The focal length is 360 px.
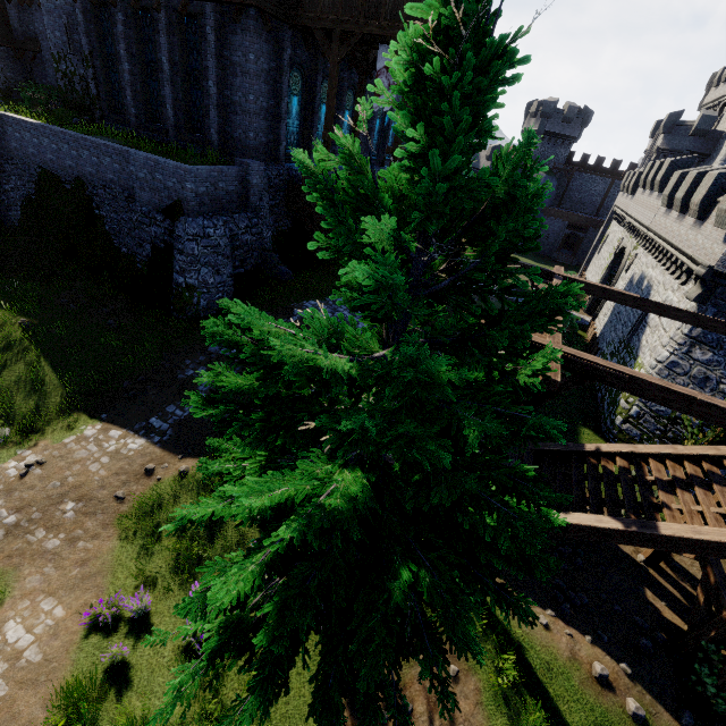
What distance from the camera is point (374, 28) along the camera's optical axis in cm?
1538

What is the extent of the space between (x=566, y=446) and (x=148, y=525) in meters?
12.7

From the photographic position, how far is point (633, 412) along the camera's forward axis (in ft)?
54.3

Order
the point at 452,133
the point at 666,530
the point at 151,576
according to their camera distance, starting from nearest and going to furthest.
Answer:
the point at 452,133 → the point at 666,530 → the point at 151,576

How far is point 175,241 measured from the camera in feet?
52.4

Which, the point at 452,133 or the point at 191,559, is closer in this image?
the point at 452,133

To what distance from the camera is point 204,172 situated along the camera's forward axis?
15453mm

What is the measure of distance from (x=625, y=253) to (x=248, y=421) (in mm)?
32203

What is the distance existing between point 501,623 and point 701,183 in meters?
19.7

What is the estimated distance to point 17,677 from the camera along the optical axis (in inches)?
269

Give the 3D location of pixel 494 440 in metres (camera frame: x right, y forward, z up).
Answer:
(0.96, 2.66, -0.57)

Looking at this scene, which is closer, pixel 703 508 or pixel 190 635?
pixel 190 635

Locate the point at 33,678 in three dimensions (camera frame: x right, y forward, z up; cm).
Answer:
(-621, 684, -596)

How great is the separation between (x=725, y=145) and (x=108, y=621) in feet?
180

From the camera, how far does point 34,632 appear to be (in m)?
7.55

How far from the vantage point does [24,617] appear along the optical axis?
779 centimetres

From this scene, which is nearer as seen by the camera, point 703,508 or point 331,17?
point 703,508

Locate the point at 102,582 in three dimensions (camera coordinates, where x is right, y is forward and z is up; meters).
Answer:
(-6.21, 8.66, -5.23)

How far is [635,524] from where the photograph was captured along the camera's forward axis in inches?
336

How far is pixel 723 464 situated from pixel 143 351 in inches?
776

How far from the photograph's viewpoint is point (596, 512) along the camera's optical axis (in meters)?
9.39

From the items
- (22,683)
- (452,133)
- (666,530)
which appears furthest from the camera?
(666,530)

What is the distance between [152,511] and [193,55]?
809 inches
